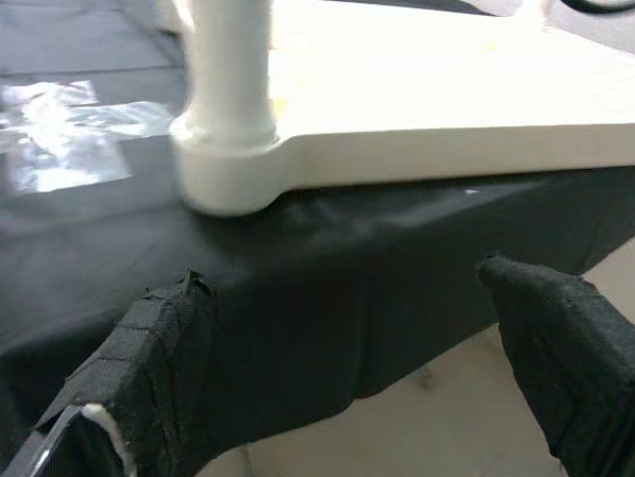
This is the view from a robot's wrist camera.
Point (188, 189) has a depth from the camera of 205 mm.
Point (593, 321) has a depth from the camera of 69 mm.
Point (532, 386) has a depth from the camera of 82 mm.
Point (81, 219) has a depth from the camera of 196 mm.
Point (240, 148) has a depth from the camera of 189 mm.
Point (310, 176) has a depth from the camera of 223 mm.
